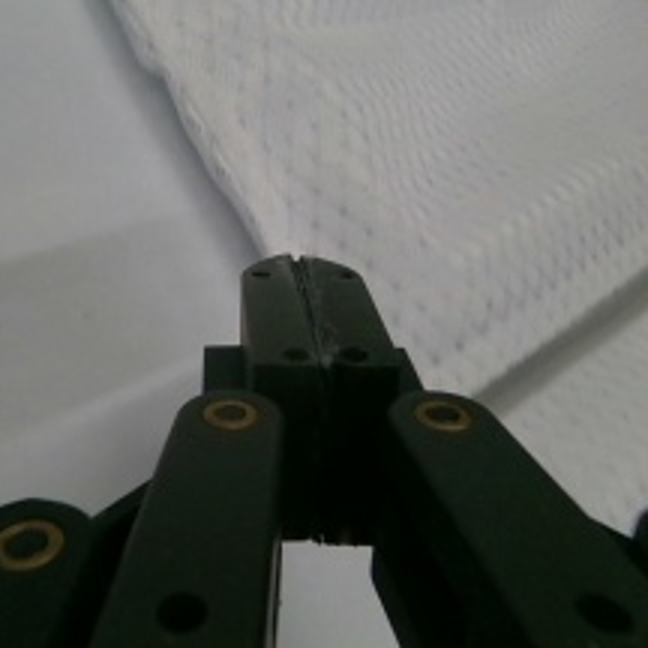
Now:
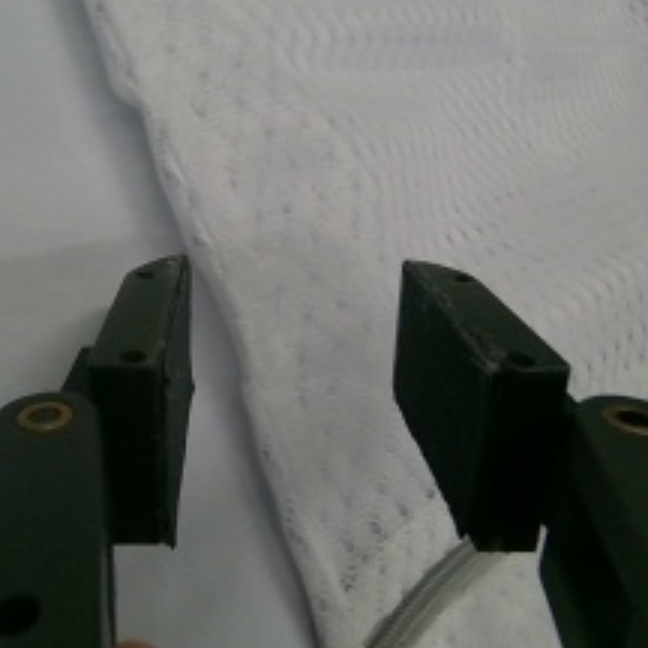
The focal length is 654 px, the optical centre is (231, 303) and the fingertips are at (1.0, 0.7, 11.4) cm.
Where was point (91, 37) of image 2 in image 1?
[117, 23]
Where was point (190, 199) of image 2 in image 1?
[210, 139]
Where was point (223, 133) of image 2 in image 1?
[229, 84]
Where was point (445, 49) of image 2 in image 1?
out of view
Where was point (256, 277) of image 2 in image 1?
[269, 194]
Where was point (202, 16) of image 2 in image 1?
out of view
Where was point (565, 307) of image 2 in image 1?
[543, 202]
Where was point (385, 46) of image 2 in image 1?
[363, 1]
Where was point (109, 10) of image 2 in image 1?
[129, 0]
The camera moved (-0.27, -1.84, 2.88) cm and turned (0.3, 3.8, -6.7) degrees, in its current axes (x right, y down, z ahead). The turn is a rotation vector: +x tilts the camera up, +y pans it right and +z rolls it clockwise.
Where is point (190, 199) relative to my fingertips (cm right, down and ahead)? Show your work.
Match in image 1: (210, 139)
Lens distortion: small
With the camera's turn undone = (210, 139) rotated by (-0.3, -3.8, 6.7) degrees = (186, 138)
Disparity in y = 138 - 199 = -61 px
Pixels from centre = 138 - 303 = -165 px
Depth = (focal length * move down - pixels from centre * move ahead) / disparity = (654 * (-1.84) - (-165) * 2.88) / (-61) = (-1203.36 - (-475.2)) / (-61) = -728.16 / (-61) = 11.9 cm
Right of the camera = (x - centre x) * depth / focal length = (190 - 231) * 11.9 / 654 = -0.7 cm
Down from the camera = (y - centre y) * depth / focal length = (199 - 303) * 11.9 / 654 = -1.9 cm
Offset = (right, down, depth) - fingertips = (-0.7, -1.9, 11.9) - (1.0, 0.7, 11.4) = (-1.7, -2.6, 0.5) cm
Would the fingertips close on that exact spot? no
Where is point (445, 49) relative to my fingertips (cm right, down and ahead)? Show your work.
Match in image 1: out of view, so can't triangulate
Estimated depth: about 18.9 cm
Right of the camera = (x - centre x) * depth / focal length = (445 - 231) * 18.9 / 654 = 6.2 cm
Down from the camera = (y - centre y) * depth / focal length = (49 - 303) * 18.9 / 654 = -7.3 cm
Offset = (right, down, depth) - fingertips = (6.2, -7.3, 18.9) - (1.0, 0.7, 11.4) = (5.2, -8.0, 7.5) cm
Would the fingertips close on that exact spot? no
